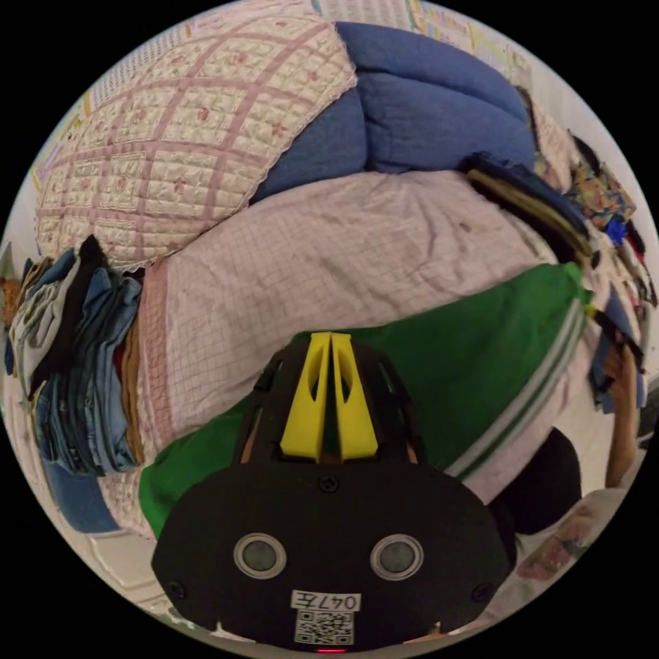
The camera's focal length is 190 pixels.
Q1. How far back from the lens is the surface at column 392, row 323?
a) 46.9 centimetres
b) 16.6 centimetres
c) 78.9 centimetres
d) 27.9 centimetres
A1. a)

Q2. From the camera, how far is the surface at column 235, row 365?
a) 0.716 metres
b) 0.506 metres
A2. b)

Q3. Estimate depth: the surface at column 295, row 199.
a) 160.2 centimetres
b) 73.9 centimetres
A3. b)

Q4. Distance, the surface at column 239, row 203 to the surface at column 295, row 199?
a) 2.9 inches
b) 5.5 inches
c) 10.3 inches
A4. c)

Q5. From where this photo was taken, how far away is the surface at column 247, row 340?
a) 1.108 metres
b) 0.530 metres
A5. b)

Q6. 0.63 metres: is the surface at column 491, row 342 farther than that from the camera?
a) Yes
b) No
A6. b)

